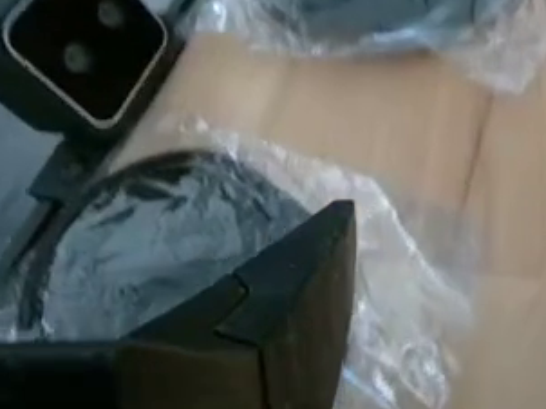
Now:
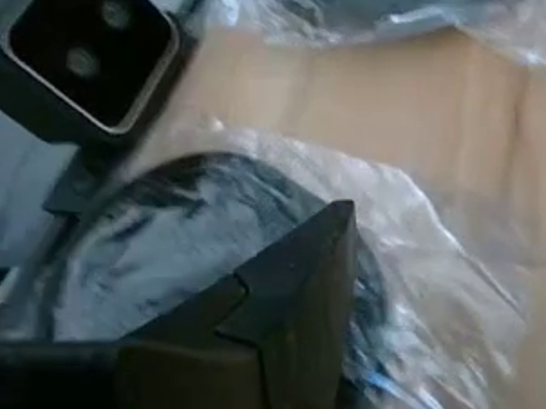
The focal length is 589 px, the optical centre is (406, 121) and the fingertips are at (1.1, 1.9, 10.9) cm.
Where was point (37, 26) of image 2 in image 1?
[36, 22]
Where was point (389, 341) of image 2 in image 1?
[352, 334]
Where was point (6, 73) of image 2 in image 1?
[3, 65]
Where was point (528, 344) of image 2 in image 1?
[477, 343]
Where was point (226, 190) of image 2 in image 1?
[207, 187]
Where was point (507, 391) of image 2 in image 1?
[453, 384]
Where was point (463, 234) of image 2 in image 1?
[423, 241]
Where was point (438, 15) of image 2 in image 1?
[415, 36]
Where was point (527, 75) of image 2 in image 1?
[491, 97]
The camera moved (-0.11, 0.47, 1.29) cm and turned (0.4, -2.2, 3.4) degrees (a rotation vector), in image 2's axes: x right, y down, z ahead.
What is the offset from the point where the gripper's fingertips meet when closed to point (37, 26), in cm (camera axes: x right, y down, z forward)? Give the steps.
Match in image 1: (36, 22)
Lens distortion: small
Corrected for the turn = (36, 22) rotated by (-0.4, 2.2, -3.4) degrees = (62, 49)
Disparity in x = 62 - 37 = 25 px
Pixels from centre = 62 - 406 = -344 px
Depth = (focal length * move right - pixels from centre * move ahead) / disparity = (589 * (-0.11) - (-344) * 1.29) / 25 = (-64.79 - (-443.76)) / 25 = 378.97 / 25 = 15.2 cm
Right of the camera = (x - centre x) * depth / focal length = (37 - 406) * 15.2 / 589 = -9.5 cm
Down from the camera = (y - centre y) * depth / focal length = (26 - 121) * 15.2 / 589 = -2.5 cm
Offset = (right, down, depth) - fingertips = (-9.5, -2.5, 15.2) - (1.1, 1.9, 10.9) = (-10.6, -4.4, 4.3) cm
Between the fingers? no
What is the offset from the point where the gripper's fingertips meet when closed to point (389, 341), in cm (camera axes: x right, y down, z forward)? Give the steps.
Match in image 1: (352, 334)
Lens distortion: small
Corrected for the turn = (352, 334) rotated by (-0.4, 2.2, -3.4) degrees = (387, 340)
Disparity in x = 387 - 389 = -2 px, too small to triangulate
Estimated depth: about 12.0 cm
Right of the camera = (x - centre x) * depth / focal length = (389 - 406) * 12.0 / 589 = -0.3 cm
Down from the camera = (y - centre y) * depth / focal length = (341 - 121) * 12.0 / 589 = 4.5 cm
Offset = (right, down, depth) - fingertips = (-0.3, 4.5, 12.0) - (1.1, 1.9, 10.9) = (-1.4, 2.6, 1.1) cm
Between the fingers? no
